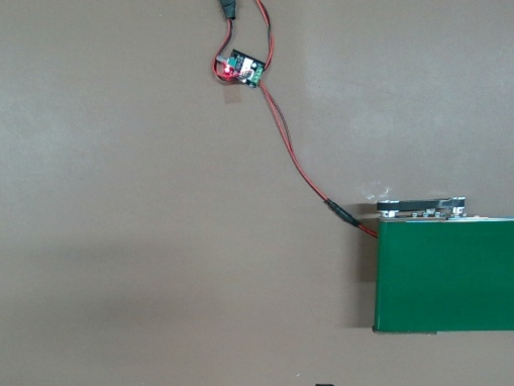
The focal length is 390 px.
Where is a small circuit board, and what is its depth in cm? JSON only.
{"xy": [244, 68], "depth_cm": 52.7}
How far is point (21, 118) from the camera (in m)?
0.566
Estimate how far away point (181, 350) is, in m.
0.621
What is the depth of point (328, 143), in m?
0.550
